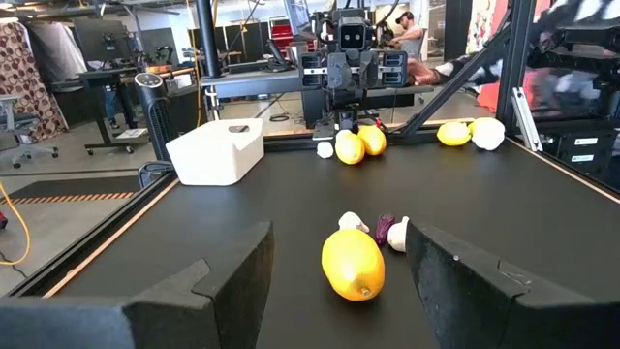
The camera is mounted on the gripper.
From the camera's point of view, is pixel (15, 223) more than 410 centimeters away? Nope
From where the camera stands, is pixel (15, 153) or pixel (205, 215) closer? Pixel (205, 215) is closer.
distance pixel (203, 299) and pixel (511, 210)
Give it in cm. Around 46.2 centimeters.
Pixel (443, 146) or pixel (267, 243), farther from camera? Pixel (443, 146) is further.
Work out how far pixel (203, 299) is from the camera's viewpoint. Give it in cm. Looks like 6.0 centimeters.
